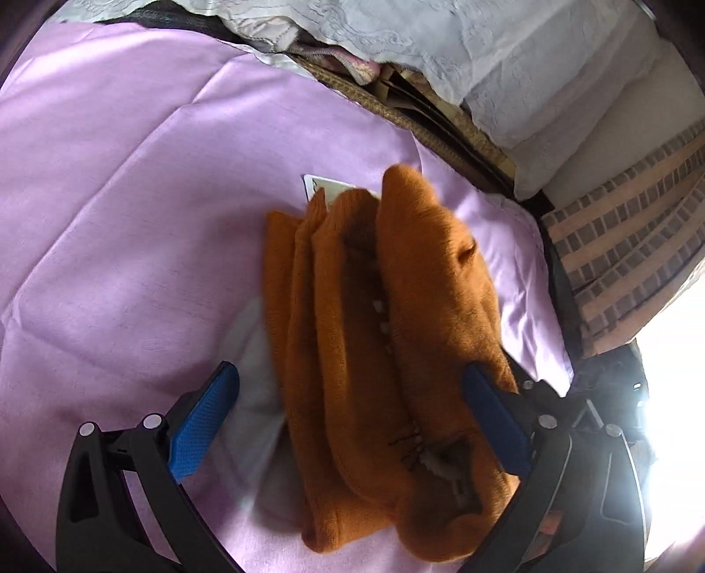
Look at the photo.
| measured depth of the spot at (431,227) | 11.7 centimetres |
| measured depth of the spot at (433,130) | 46.8 centimetres |
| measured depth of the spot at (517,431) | 6.4 centimetres |
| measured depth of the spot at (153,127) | 13.2 centimetres |
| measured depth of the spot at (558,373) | 38.8 centimetres |
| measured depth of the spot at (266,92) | 20.3 centimetres |
